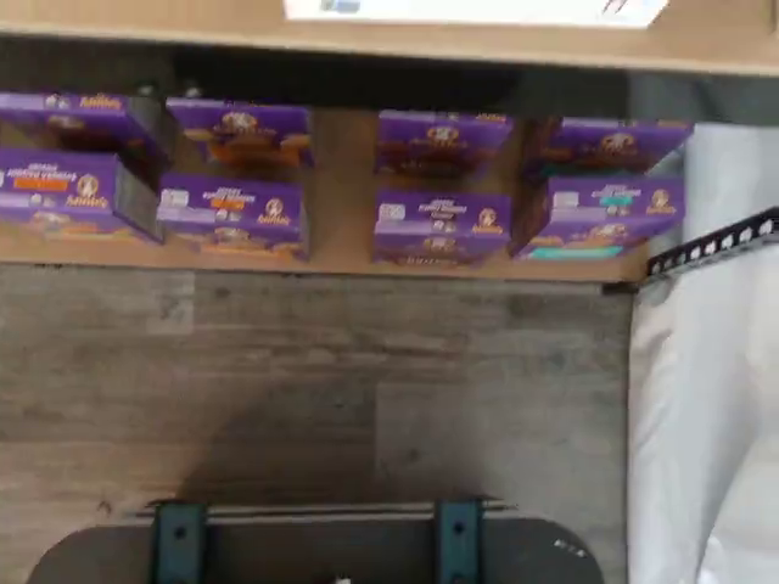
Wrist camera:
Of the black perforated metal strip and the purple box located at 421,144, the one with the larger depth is the purple box.
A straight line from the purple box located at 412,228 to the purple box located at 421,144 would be 13.4 centimetres long.
